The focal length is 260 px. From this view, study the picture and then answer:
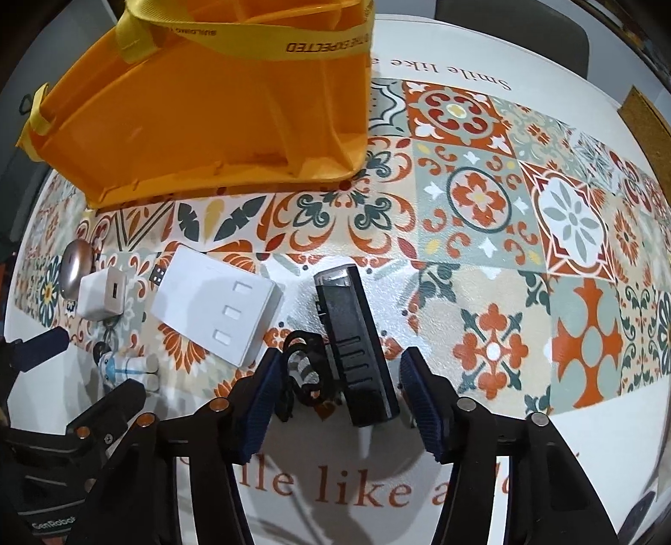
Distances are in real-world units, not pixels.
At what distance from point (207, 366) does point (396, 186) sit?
0.543 feet

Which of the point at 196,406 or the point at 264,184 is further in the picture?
the point at 264,184

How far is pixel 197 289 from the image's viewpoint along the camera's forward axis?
13.7 centimetres

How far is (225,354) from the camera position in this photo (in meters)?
0.12

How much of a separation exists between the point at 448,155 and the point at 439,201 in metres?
0.05

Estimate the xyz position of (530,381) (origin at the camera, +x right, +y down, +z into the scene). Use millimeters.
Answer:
(116, 63, 116)

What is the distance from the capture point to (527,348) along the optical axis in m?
0.12

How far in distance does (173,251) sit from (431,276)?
176mm

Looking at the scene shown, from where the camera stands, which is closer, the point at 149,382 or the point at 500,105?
the point at 149,382

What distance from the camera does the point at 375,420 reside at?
9.9cm

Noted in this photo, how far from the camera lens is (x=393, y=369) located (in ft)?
0.42

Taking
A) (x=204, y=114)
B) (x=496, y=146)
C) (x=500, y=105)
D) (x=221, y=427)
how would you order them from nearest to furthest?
(x=221, y=427) → (x=204, y=114) → (x=496, y=146) → (x=500, y=105)

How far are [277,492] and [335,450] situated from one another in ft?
0.15

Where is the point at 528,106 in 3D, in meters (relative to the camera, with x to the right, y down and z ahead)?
(0.216, -0.194, 0.194)

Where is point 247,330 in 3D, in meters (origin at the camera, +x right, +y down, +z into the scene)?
(-0.045, 0.029, 0.127)

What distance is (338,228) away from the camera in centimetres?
15.9

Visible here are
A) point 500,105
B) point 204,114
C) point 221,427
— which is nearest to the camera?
point 221,427

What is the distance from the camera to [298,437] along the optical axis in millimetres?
121

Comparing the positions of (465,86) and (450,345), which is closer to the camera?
(450,345)

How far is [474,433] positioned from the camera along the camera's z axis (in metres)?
0.06

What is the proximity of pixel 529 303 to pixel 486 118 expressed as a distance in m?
0.17

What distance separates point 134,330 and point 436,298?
20.8cm

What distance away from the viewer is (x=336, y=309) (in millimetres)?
114
